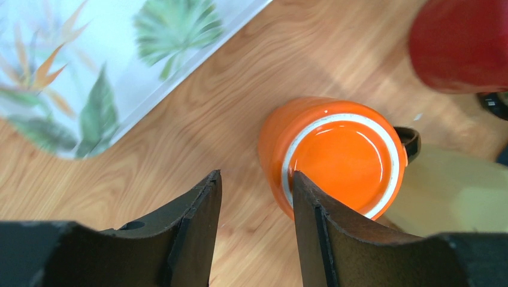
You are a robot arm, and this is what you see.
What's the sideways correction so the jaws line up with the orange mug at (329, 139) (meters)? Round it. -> For the orange mug at (329, 139): 0.04 m to the right.
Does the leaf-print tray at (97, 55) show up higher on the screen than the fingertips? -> Yes.
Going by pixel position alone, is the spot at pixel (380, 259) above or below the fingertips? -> In the image, the spot at pixel (380, 259) is below the fingertips.
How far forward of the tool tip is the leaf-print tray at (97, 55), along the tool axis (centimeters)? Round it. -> Around 10 cm forward.
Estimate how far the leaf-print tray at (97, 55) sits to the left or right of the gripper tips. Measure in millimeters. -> Roughly 127 mm to the left.
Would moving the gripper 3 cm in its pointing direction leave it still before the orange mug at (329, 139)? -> No
